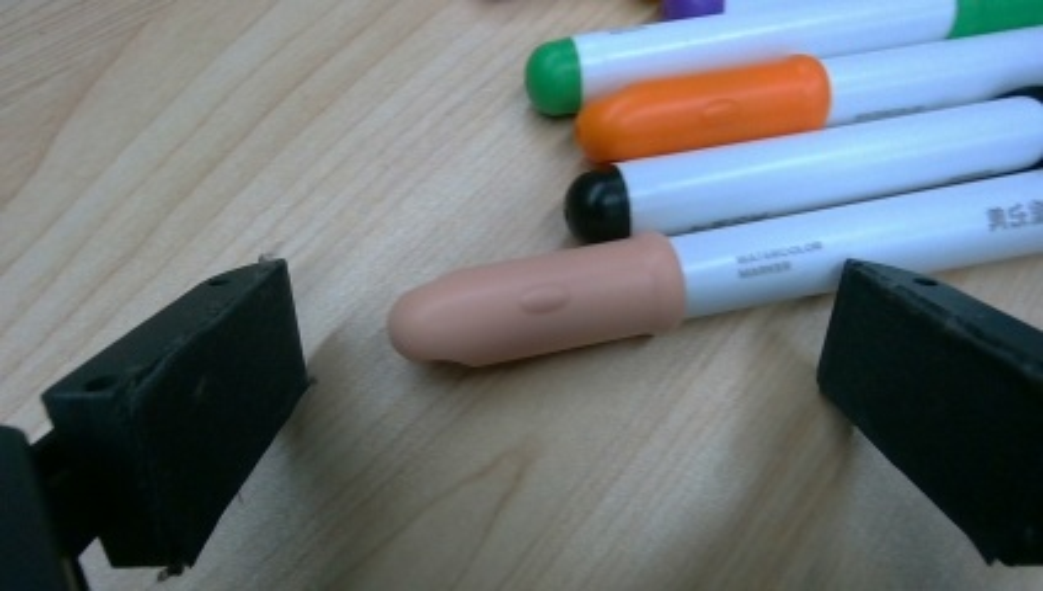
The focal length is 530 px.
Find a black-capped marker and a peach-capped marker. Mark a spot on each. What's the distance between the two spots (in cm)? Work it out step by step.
Black-capped marker: at (798, 173), depth ≈ 9.3 cm
Peach-capped marker: at (542, 299), depth ≈ 8.3 cm
Offset in the image plane ≈ 5.1 cm
Depth offset = 9.3 - 8.3 = 1.0 cm
Total distance = sqrt(offset in the image plane^2 + depth offset^2) = sqrt(5.1^2 + 1.0^2) = 5.2 cm
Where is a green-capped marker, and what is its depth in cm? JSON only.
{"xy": [739, 43], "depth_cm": 10.5}
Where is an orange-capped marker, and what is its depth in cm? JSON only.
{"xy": [707, 107], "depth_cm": 9.9}
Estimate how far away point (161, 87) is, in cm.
11.8
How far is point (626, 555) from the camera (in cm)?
8.3
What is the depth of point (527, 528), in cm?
8.5
